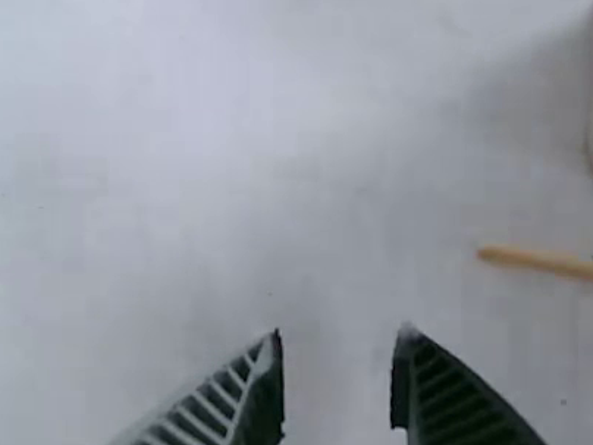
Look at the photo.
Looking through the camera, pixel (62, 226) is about 0.193 m away.
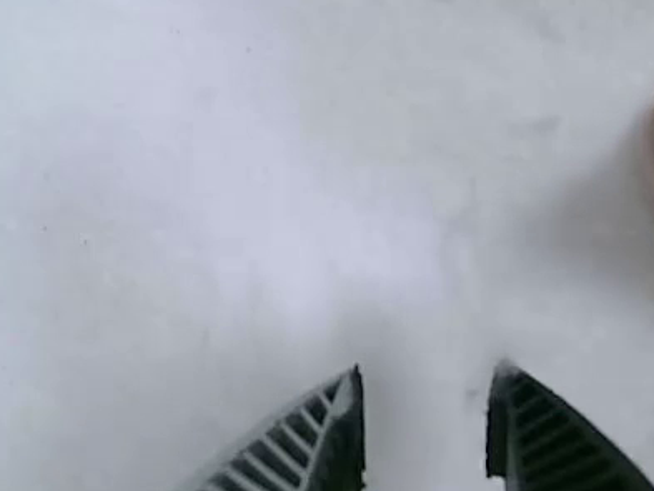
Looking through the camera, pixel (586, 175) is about 0.180 m away.
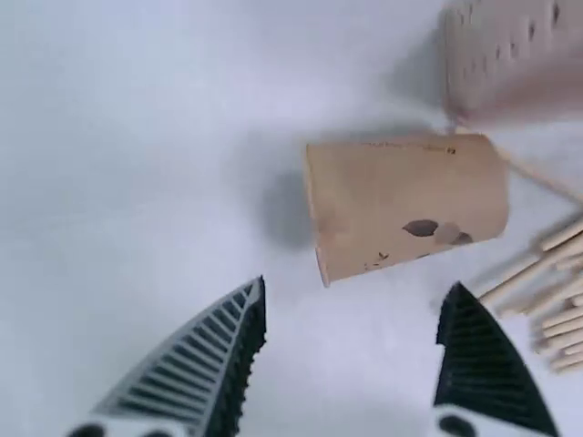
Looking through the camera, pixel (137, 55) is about 0.245 m away.
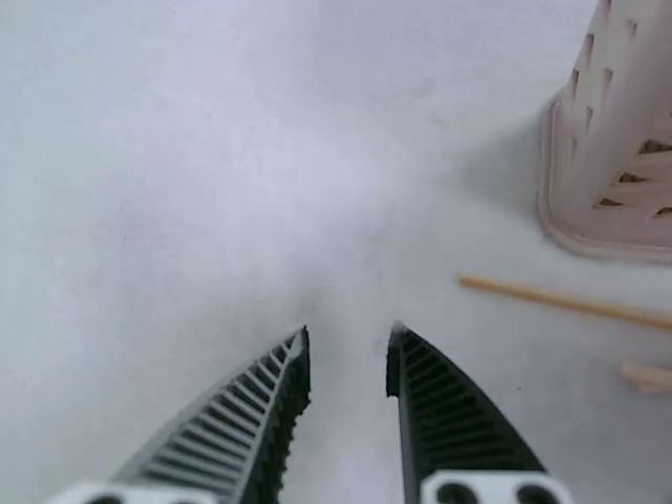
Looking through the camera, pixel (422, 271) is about 0.177 m away.
